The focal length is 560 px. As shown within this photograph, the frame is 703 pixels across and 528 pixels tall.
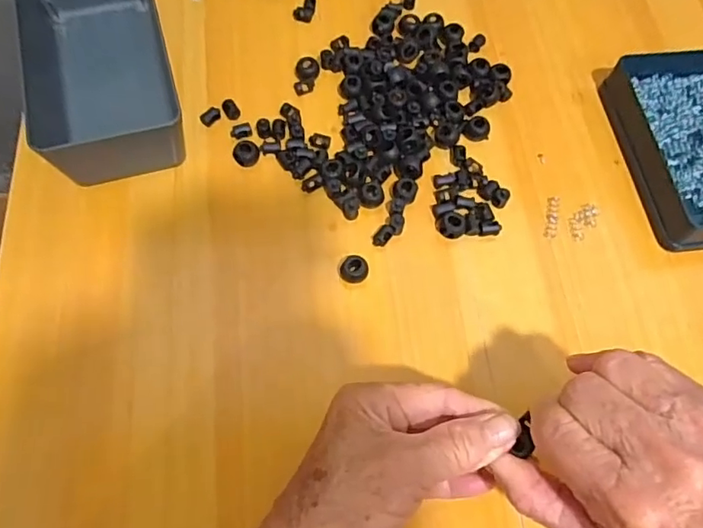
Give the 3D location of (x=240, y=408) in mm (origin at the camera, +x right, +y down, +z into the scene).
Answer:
(-64, 83, 319)

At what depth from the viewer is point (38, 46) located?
0.392m

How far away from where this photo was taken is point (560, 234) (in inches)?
14.80

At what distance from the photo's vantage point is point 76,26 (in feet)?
1.444

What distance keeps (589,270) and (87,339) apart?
31.9cm

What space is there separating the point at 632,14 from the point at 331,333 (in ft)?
1.241

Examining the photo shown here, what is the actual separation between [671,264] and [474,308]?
14.1 centimetres

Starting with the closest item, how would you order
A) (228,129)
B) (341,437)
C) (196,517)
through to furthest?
(341,437) → (196,517) → (228,129)

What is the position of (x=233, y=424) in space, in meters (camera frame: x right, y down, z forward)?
(-0.067, 0.091, 0.315)

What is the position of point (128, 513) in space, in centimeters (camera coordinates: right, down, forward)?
(-11.7, 13.1, 29.0)

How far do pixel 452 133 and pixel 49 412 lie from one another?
12.13 inches

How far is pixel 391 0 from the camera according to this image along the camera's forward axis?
465 millimetres

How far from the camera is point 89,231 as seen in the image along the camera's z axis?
0.365 metres

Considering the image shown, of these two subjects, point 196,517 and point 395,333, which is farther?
point 395,333

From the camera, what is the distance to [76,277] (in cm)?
35.0

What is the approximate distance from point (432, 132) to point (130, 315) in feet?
0.783

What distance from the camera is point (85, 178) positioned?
0.357m

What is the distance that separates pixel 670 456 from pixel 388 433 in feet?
0.360

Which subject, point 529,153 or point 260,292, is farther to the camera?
point 529,153

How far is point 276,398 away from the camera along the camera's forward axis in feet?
1.057

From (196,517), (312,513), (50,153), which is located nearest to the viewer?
(312,513)

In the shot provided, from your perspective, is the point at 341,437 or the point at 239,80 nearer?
the point at 341,437

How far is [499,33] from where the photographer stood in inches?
17.97
